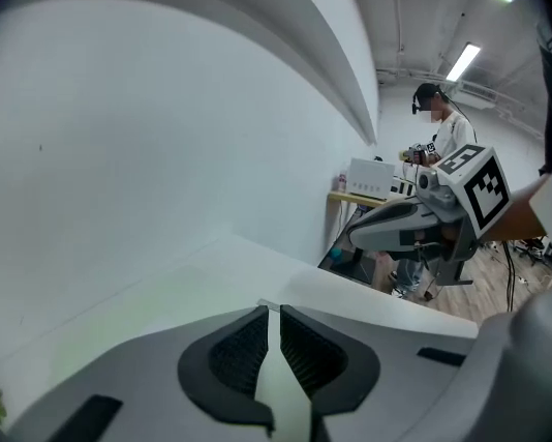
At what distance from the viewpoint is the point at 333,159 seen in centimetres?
106.2

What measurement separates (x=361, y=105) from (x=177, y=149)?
1.543m

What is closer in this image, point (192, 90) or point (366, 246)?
point (366, 246)

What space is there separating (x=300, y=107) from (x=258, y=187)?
16.17 inches

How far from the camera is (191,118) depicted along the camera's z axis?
0.879ft

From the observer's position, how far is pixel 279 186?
587 millimetres

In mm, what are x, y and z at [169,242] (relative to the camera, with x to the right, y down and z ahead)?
(-229, 45, 292)

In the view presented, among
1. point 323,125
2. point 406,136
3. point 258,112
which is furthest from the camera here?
point 406,136

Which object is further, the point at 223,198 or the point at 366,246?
the point at 223,198

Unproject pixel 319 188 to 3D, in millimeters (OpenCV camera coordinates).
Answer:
(275, -202, 954)

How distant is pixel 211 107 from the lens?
294mm

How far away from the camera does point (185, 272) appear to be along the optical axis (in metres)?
0.287

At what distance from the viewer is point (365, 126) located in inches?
73.54

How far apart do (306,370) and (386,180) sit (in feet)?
3.705

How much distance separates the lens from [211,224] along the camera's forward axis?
376 millimetres

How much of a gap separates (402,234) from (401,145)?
5030 mm

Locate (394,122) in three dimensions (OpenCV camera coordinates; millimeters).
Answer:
(3248, -2728, 3320)

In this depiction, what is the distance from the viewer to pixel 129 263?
228 millimetres

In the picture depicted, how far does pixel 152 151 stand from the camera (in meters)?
0.227

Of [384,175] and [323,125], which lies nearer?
[323,125]

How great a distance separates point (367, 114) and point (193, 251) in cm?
192.1

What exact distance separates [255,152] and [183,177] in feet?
0.755

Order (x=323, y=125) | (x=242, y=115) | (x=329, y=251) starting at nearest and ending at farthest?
1. (x=242, y=115)
2. (x=323, y=125)
3. (x=329, y=251)
